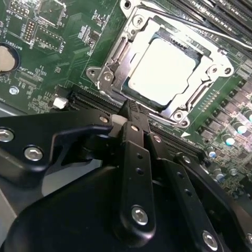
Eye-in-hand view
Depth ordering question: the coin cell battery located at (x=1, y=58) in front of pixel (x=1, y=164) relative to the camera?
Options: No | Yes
No
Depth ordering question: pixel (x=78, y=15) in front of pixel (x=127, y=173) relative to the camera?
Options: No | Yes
No
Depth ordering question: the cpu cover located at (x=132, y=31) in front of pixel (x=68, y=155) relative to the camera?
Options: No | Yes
No
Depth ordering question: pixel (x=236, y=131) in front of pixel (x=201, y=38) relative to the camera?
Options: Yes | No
No
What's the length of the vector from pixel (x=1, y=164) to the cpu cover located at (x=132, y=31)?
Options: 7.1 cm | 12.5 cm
12.5 cm
